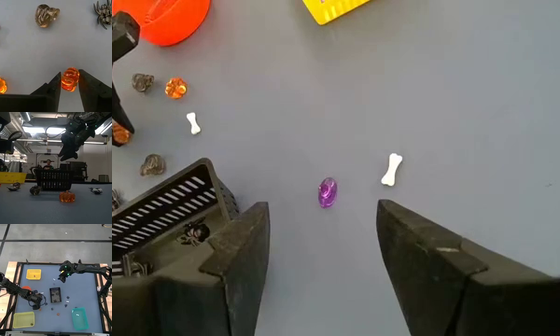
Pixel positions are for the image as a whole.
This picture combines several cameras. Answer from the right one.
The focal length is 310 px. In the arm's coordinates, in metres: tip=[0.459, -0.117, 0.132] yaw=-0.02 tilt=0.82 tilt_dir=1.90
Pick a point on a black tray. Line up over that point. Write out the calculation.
Black tray: at (151, 231)
Where the gripper would land: (368, 259)
Gap right in the image ≈ -0.192 m
Gap up in the image ≈ 0.029 m
Image right, in the arm's axes = (cos(yaw), sin(yaw)) = (cos(-0.02), sin(-0.02)) = (1.000, -0.020)
Image up, in the arm's axes = (-sin(yaw), cos(yaw)) = (0.020, 1.000)
Move = gap right · image right + gap up · image up = -0.192 · (1.000, -0.020) + 0.029 · (0.020, 1.000) = (-0.191, 0.033) m
Goal = tip + move = (0.459, -0.117) + (-0.191, 0.033) = (0.268, -0.084) m
Distance to move = √((-0.191)² + 0.033²) = 0.194 m
Lined up before the move (within 0.02 m)? 0.194 ≥ 0.02, so no
